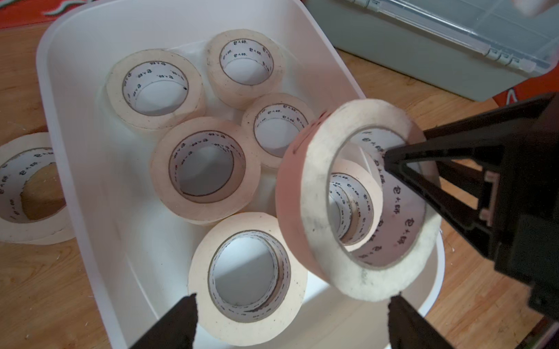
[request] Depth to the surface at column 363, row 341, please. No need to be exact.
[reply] About 23 cm.
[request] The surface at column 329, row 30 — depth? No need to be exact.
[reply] 39 cm from the camera.
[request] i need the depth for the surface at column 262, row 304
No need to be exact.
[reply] Roughly 26 cm from the viewpoint.
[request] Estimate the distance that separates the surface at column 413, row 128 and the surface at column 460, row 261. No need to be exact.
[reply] approx 30 cm
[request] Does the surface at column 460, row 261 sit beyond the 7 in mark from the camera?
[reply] Yes.
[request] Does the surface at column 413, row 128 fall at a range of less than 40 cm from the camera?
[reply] Yes.
